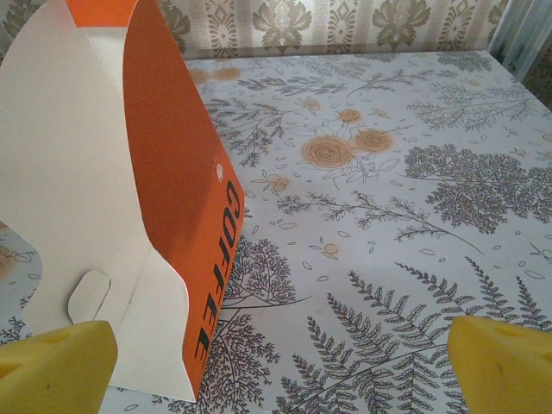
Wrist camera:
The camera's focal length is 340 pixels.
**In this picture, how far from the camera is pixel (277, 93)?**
13.0 inches

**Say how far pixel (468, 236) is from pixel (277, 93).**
8.4 inches

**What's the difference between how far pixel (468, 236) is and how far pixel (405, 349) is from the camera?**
1.8 inches

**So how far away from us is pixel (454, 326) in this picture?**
3.6 inches

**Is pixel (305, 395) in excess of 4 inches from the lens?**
yep

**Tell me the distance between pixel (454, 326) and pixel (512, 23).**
17.7 inches

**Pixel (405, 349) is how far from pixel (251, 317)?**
3.2 inches

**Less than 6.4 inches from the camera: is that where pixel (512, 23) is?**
nope

